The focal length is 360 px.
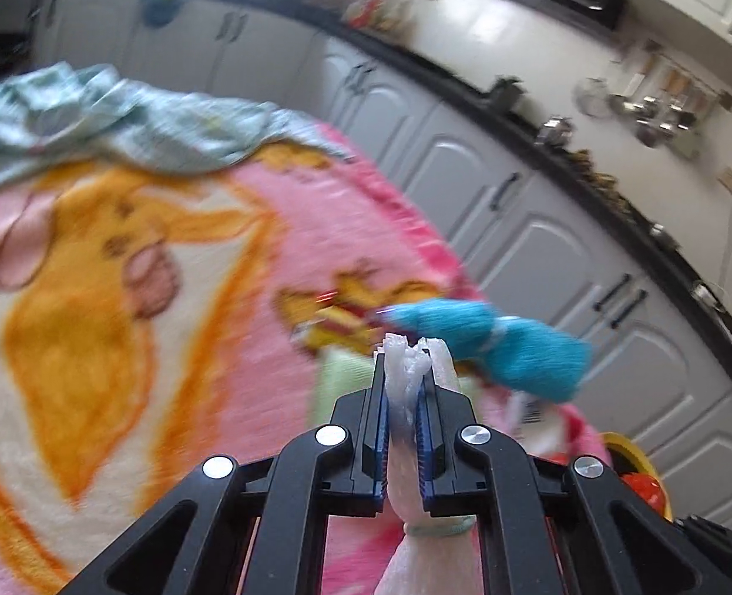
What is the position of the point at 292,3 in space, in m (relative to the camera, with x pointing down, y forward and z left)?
(-1.481, 1.368, 0.416)

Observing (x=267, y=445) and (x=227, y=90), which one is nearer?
(x=267, y=445)

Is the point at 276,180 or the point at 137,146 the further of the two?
the point at 276,180

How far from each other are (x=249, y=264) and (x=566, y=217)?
0.79 meters

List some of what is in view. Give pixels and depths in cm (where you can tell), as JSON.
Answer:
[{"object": "pink blanket", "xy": [293, 235], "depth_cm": 38.3}, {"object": "pale green cloth", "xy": [93, 123]}]

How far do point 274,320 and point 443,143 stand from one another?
36.64 inches

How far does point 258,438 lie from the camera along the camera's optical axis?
21.6 centimetres

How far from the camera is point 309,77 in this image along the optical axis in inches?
56.78

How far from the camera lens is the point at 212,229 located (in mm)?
329

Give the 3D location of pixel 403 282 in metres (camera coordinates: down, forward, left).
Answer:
(-0.017, 0.417, -0.044)

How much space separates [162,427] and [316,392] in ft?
0.34

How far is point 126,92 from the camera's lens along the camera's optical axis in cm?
34.7

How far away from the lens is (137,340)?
0.22 metres

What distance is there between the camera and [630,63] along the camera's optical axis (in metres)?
0.91

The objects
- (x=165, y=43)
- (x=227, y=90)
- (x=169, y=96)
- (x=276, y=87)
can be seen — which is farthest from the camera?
(x=276, y=87)

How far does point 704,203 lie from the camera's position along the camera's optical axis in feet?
2.76

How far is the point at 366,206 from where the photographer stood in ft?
1.66

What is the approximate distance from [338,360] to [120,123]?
398 mm
